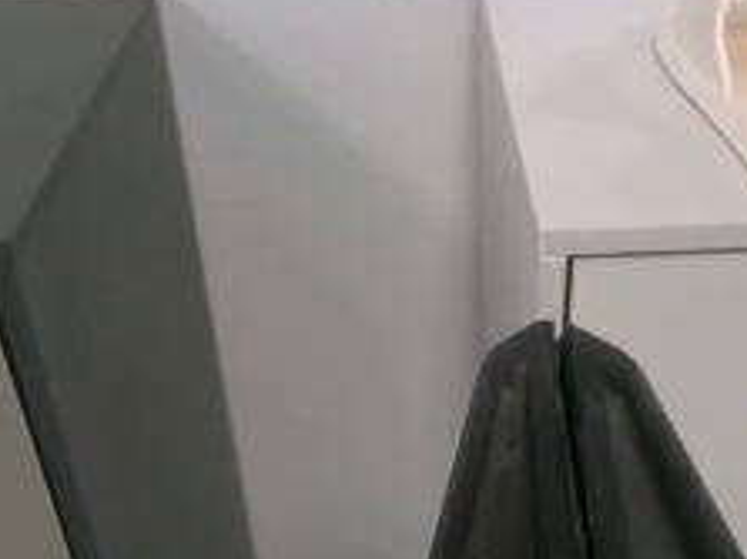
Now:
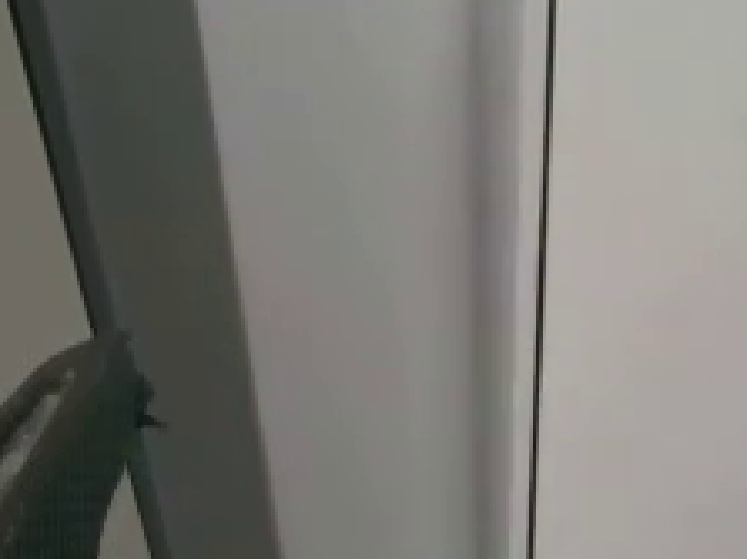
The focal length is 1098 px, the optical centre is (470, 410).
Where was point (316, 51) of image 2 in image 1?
[320, 291]
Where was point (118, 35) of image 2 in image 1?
[129, 373]
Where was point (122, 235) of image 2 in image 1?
out of view
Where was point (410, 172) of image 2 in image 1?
[413, 393]
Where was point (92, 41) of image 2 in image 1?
[105, 410]
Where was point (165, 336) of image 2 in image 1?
out of view
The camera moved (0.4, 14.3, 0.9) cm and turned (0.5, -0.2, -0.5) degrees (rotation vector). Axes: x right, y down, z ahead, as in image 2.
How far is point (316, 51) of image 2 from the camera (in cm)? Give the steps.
In image 1: (320, 291)
Lens distortion: small
Corrected for the turn = (320, 291) rotated by (-0.5, 0.2, 0.5) degrees = (325, 299)
Parallax in y = 299 - 51 = 248 px
Pixels from centre = 299 - 410 = -111 px
Depth = (focal length * move down - pixels from centre * move ahead) / parallax = (1098 * 14.3 - (-111) * 0.9) / 248 = (15701.4 - (-99.9)) / 248 = 15801.3 / 248 = 63.7 cm
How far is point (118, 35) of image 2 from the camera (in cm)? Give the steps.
In image 1: (129, 373)
Lens distortion: small
Corrected for the turn = (129, 373) rotated by (-0.5, 0.2, 0.5) degrees = (134, 380)
Parallax in y = 380 - 35 = 345 px
Pixels from centre = 380 - 410 = -30 px
Depth = (focal length * move down - pixels from centre * move ahead) / parallax = (1098 * 14.3 - (-30) * 0.9) / 345 = (15701.4 - (-27)) / 345 = 15728.4 / 345 = 45.6 cm
